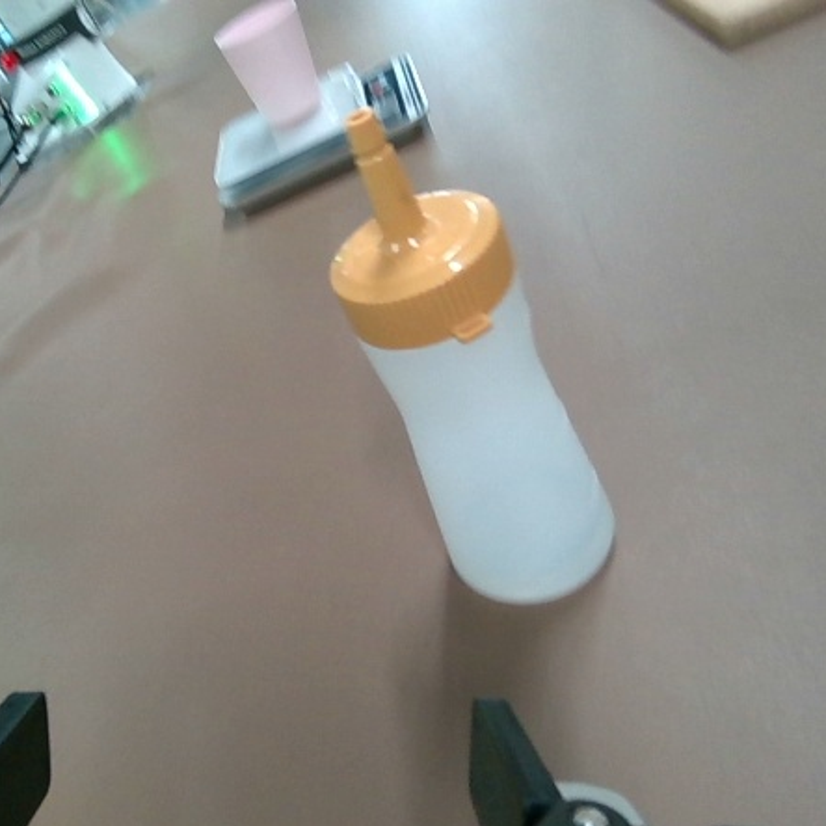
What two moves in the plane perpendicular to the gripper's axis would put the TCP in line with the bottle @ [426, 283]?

42 millimetres right and 100 millimetres up.

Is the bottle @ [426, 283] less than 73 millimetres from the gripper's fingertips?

Nope.

